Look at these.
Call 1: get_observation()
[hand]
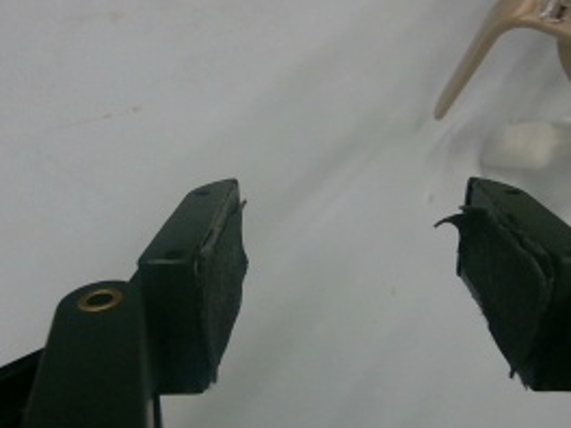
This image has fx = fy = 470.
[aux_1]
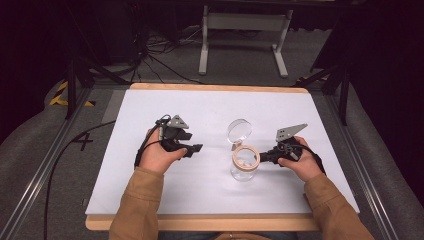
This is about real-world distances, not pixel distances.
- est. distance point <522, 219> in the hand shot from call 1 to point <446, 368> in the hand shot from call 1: 12.4 centimeters
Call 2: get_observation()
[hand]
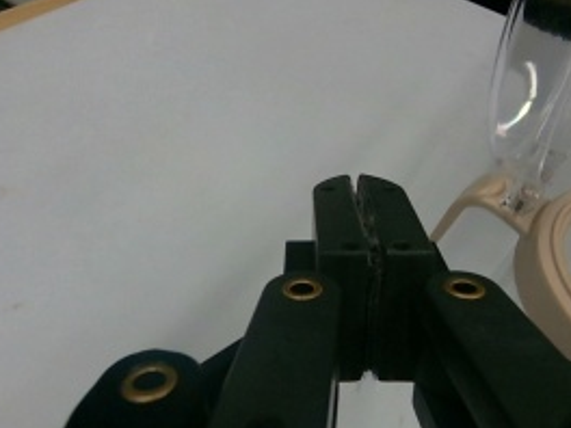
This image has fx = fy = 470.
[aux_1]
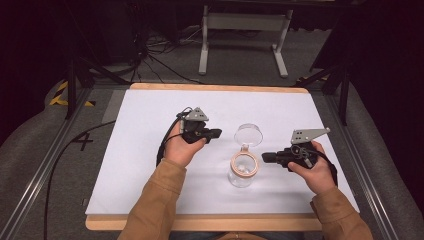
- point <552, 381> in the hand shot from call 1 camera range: 7.6 centimeters
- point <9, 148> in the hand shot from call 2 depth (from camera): 27.4 centimeters
